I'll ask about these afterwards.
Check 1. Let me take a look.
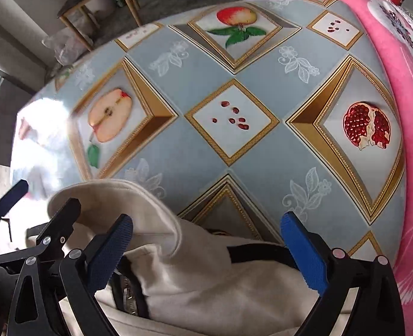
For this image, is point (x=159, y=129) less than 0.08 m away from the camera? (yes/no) no
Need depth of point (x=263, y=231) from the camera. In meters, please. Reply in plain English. The camera depth at point (x=263, y=231) is 0.153 m.
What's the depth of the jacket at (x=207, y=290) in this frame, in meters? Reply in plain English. The jacket at (x=207, y=290) lies at roughly 0.138 m from the camera.
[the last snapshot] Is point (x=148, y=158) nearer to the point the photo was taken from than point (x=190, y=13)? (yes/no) yes
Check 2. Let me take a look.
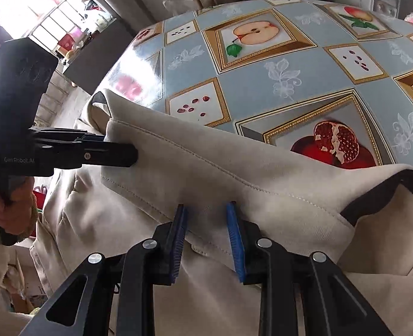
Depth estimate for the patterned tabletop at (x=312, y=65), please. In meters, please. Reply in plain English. The patterned tabletop at (x=312, y=65) lies at roughly 0.155 m from the camera.
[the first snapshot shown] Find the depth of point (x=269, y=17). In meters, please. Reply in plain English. Measured from the camera, point (x=269, y=17) is 0.186 m away.
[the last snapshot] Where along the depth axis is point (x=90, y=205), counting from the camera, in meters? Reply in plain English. The range from the camera to point (x=90, y=205) is 0.182 m.
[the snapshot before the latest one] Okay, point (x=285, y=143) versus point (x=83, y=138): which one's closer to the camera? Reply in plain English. Of point (x=285, y=143) and point (x=83, y=138), nearest the camera position is point (x=285, y=143).
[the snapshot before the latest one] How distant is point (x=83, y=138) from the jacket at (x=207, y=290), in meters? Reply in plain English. Going straight from the jacket at (x=207, y=290) to point (x=83, y=138) covers 0.220 m.
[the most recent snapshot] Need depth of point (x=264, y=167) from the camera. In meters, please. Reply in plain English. The camera depth at point (x=264, y=167) is 0.122 m.
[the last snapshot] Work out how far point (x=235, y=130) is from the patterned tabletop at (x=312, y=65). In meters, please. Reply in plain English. Taking depth into account, point (x=235, y=130) and the patterned tabletop at (x=312, y=65) are 0.120 m apart.
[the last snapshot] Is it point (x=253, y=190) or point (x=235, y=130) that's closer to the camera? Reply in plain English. Between point (x=253, y=190) and point (x=235, y=130), the lens is nearest to point (x=253, y=190).
